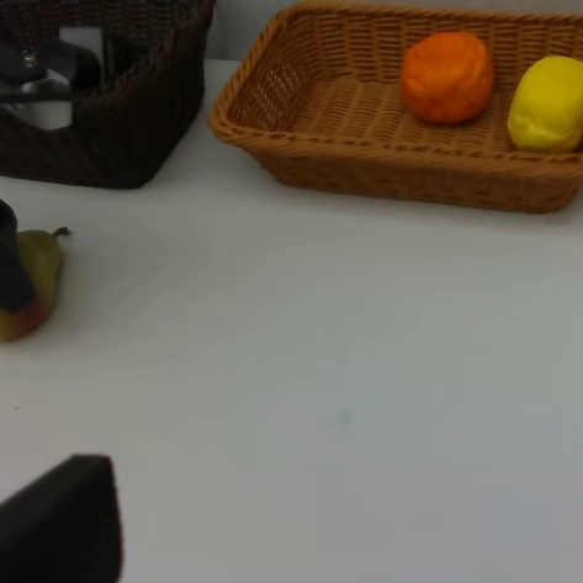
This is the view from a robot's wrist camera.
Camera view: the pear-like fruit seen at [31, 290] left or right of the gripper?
left
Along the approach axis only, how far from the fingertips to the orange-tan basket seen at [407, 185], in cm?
43.6 cm
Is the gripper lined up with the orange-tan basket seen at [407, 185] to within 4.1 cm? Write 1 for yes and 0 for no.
0
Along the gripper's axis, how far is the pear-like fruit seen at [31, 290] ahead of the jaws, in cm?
34.3 cm
